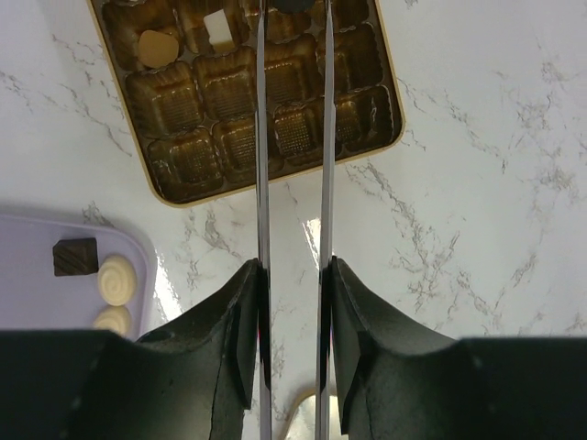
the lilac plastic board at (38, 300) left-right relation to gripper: left
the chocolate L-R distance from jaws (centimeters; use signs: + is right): -16.2
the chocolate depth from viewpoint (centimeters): 26.1
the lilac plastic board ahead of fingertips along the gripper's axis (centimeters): 4.5
